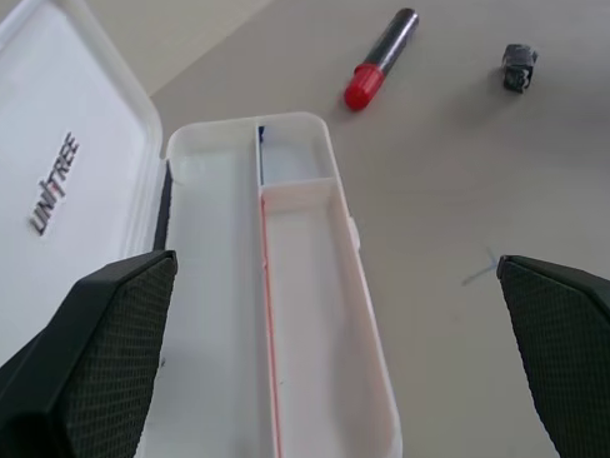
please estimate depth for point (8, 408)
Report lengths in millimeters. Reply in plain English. That's 56 mm.
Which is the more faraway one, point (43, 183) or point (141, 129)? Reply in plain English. I'd go with point (141, 129).
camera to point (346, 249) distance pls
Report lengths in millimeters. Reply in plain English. Depth: 228 mm.
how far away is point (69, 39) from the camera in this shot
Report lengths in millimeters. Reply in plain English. 223 mm.
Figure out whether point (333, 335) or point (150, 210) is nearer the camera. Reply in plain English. Point (333, 335) is the nearer one.
